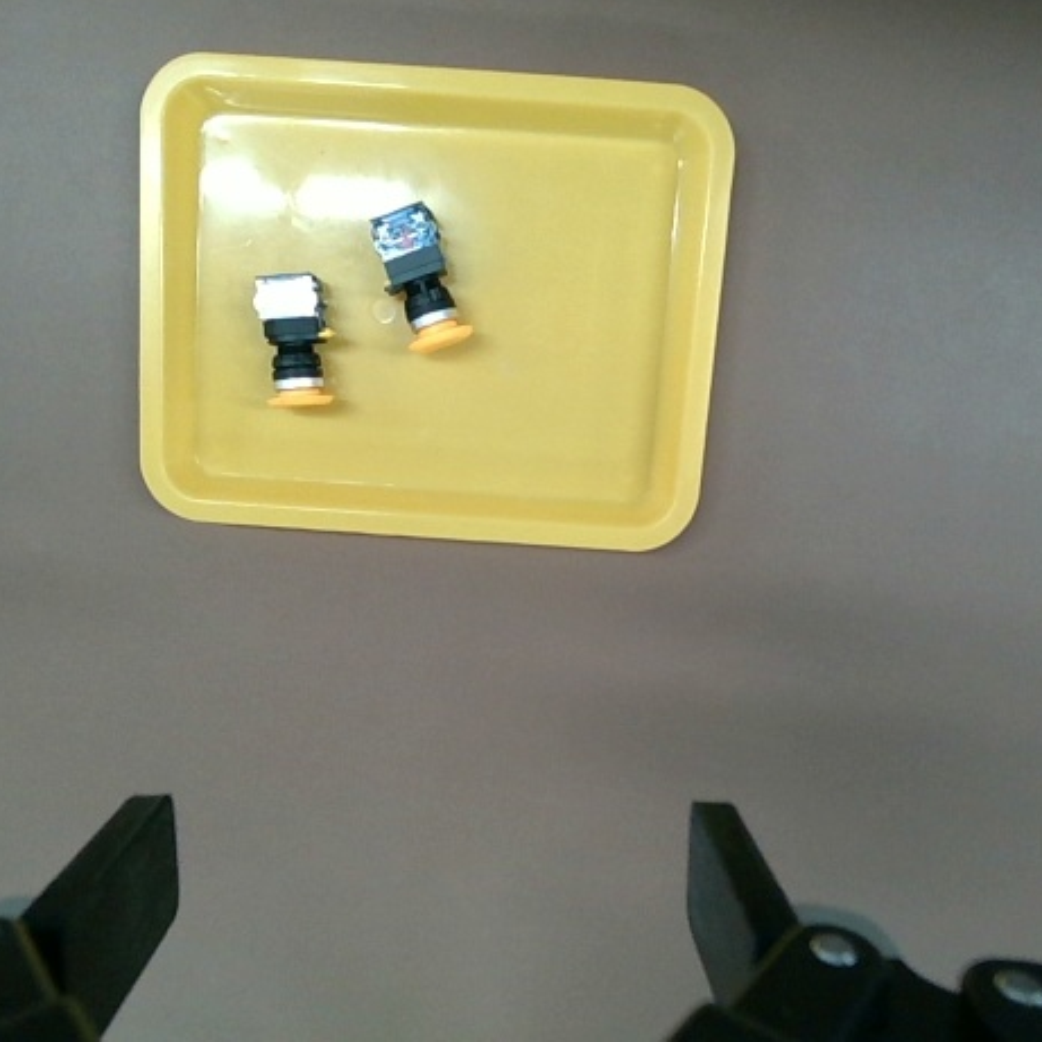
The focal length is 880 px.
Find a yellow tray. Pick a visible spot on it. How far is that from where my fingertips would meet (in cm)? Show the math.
Where the fingertips would meet: pixel (441, 821), depth ≈ 16.4 cm
Yellow tray: pixel (437, 511), depth ≈ 53.3 cm
Forward = object depth - fingertip depth = 53.3 - 16.4 = 36.9 cm
Right of the fingertips ≈ -2.6 cm
Down from the fingertips ≈ -5.4 cm
Straight-line distance = √(forward² + right² + down²) = √(36.9² + (-2.6)² + (-5.4)²) = 37.4 cm
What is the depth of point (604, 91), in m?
0.487
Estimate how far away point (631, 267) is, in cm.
52.4
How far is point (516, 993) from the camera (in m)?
0.602
